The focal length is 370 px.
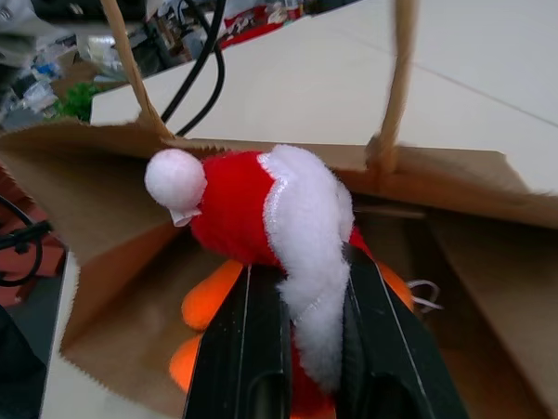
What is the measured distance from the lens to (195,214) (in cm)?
9.1

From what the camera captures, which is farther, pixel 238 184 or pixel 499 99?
pixel 499 99

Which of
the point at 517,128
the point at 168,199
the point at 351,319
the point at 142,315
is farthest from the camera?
the point at 517,128

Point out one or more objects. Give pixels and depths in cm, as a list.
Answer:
- red-and-white toy (271, 234): 7.0 cm

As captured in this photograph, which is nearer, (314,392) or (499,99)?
(314,392)

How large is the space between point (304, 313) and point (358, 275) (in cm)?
1.3

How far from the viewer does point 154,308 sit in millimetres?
194

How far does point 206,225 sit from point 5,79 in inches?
9.92

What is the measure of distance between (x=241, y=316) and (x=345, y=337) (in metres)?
0.019

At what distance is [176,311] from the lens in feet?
0.645

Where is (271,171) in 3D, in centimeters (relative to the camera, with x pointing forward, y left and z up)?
(7.6, 0.2, 0.8)

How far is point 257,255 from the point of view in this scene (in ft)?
0.241

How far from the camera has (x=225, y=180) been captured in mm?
83

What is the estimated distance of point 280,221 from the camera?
69 millimetres

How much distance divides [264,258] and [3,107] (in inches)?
11.32

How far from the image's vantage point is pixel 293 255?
0.220 feet

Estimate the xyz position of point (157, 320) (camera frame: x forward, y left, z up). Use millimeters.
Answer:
(192, 64, -58)

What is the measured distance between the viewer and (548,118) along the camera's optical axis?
295mm
